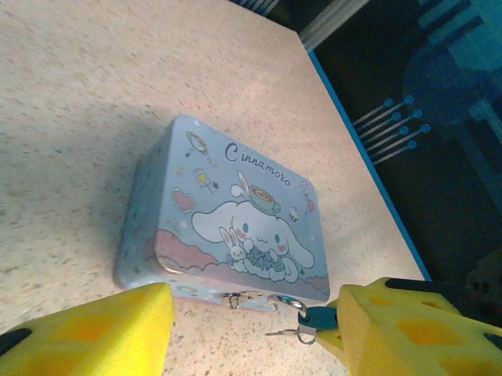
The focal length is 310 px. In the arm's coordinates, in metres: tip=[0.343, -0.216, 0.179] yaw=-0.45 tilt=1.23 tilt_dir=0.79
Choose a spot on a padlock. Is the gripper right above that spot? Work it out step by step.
Padlock: at (318, 317)
Spot straight below the gripper: (80, 353)
Offset right in the picture ≈ 0.075 m
Offset up in the picture ≈ 0.012 m
Picture right, in the arm's axes = (cos(yaw), sin(yaw)) = (cos(-0.45), sin(-0.45)) = (0.900, -0.435)
Picture up, in the arm's axes = (-sin(yaw), cos(yaw)) = (0.435, 0.900)
Move = offset right · picture right + offset up · picture up = 0.075 · (0.900, -0.435) + 0.012 · (0.435, 0.900) = (0.073, -0.022) m
New position = tip + move = (0.343, -0.216) + (0.073, -0.022) = (0.416, -0.238) m
Distance to move = √(0.073² + (-0.022)²) = 0.076 m
Lined up (within 0.02 m)? 0.076 ≥ 0.02, so no
